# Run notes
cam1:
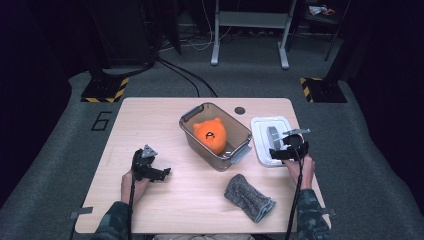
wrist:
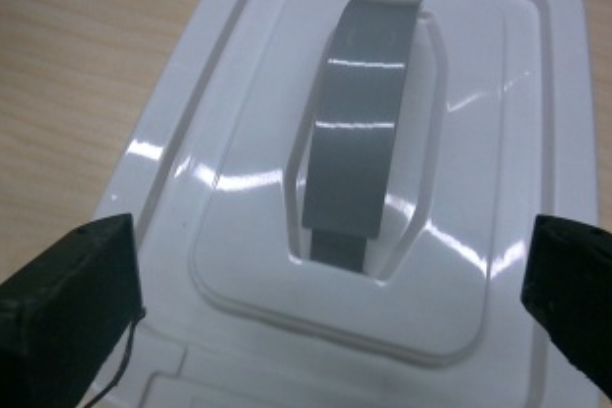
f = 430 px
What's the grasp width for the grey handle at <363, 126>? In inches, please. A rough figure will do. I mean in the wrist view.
1 in.

